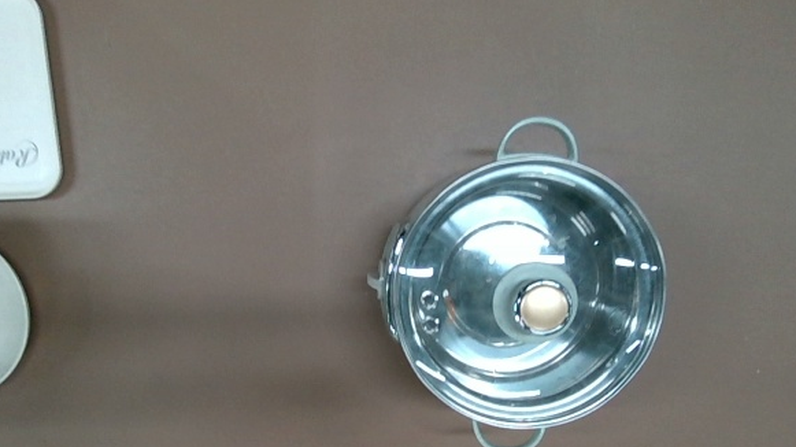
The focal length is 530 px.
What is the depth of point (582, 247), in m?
0.547
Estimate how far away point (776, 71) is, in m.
0.557
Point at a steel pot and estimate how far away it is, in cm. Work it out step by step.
Location: (518, 281)
Edges: (421, 378), (633, 203)
Size in the image = sqrt((633 - 421)**2 + (378 - 203)**2) = 275 px
Actual size ~ 24.3 cm
Depth = focal length * actual size / size in the image = 530 * 24.3 / 275 = 46.8 cm
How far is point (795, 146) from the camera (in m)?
0.568
